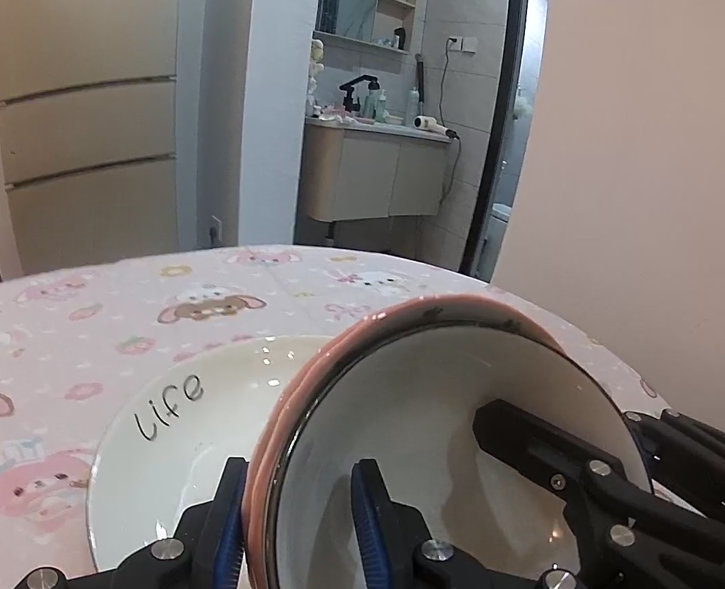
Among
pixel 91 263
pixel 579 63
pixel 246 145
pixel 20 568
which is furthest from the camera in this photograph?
pixel 246 145

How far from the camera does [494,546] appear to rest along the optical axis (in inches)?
4.91

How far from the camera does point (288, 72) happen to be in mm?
1300

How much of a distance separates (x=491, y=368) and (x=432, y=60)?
7.799 ft

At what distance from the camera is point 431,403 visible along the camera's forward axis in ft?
0.43

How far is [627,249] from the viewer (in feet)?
1.64

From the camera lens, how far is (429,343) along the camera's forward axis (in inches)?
4.77

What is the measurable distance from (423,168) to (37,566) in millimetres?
1977

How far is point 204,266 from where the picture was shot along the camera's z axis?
440 mm

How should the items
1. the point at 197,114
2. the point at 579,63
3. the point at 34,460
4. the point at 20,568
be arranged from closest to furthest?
the point at 20,568 → the point at 34,460 → the point at 579,63 → the point at 197,114

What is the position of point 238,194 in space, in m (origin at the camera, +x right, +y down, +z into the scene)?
(-0.426, -0.366, 1.418)

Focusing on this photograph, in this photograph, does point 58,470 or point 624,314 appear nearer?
point 58,470

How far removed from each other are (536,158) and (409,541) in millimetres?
640

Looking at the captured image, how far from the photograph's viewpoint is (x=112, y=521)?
0.398ft

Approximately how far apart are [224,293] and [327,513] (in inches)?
12.68

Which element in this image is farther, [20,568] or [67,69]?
[67,69]

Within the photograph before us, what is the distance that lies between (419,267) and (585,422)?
42.6cm

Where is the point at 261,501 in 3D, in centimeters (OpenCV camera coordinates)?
(-2.2, 4.6, 8.3)

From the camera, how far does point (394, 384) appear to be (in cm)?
12.2

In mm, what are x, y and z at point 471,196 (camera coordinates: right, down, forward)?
(572, -515, 2102)

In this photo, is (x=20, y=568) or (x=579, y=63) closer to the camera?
(x=20, y=568)

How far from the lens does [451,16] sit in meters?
1.89

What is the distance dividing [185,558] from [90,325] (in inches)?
12.44
